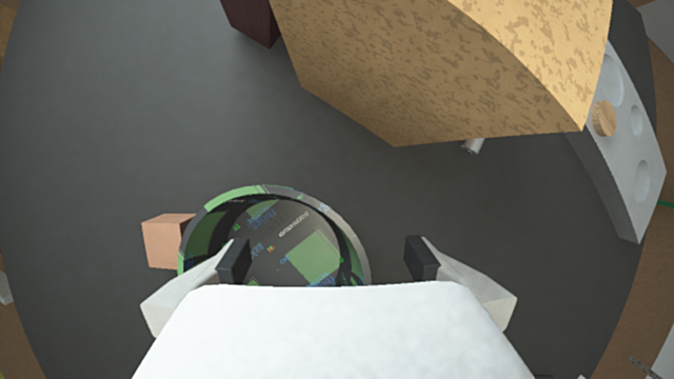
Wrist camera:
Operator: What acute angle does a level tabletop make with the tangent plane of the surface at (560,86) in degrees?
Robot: 0
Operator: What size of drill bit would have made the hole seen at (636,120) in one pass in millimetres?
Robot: 34
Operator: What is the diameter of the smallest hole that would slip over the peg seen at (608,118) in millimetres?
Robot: 32
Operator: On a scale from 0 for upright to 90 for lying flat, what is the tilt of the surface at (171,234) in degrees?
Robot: 90
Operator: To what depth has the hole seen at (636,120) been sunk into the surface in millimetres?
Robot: 6
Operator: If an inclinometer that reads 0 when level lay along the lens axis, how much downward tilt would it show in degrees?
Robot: 83
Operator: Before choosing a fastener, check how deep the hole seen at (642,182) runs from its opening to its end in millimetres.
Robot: 6
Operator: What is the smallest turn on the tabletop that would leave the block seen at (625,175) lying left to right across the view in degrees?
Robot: 40
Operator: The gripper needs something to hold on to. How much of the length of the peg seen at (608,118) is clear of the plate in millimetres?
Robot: 10
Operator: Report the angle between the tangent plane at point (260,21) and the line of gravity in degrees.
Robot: 0
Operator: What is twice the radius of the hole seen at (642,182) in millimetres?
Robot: 49
